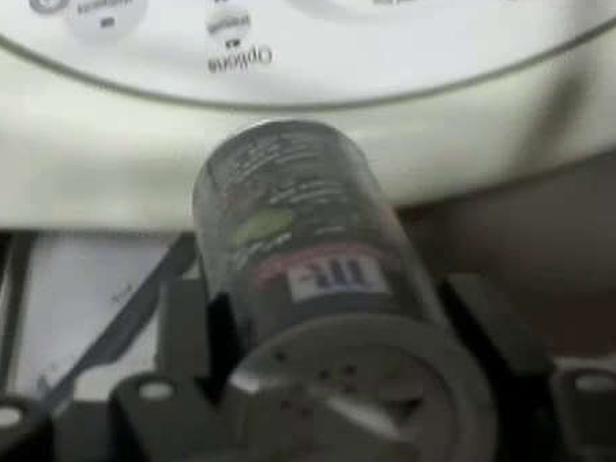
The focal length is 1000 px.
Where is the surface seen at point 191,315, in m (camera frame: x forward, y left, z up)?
(0.158, 0.019, -0.013)

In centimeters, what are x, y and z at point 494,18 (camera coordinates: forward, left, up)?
(39.0, -6.8, 8.0)

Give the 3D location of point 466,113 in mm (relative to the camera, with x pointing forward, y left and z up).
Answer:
(386, -57, 44)

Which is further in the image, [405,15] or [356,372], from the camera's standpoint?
[405,15]

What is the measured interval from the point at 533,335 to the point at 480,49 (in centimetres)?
24.2

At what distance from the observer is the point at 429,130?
0.39 meters

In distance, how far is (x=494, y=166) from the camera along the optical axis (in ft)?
1.31

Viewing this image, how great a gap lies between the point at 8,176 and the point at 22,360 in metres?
0.38

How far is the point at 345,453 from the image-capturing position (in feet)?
0.49

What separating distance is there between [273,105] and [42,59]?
0.325 ft

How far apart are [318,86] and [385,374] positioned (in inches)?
9.86

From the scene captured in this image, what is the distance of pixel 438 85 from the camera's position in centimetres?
38.3

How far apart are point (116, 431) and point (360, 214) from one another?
0.219ft

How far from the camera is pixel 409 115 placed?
0.38 m

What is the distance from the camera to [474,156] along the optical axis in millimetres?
393

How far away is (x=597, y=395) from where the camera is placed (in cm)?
14.0

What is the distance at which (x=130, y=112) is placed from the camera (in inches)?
15.42

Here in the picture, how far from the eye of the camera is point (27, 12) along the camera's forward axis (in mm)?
409

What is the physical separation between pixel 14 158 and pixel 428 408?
30.2 cm
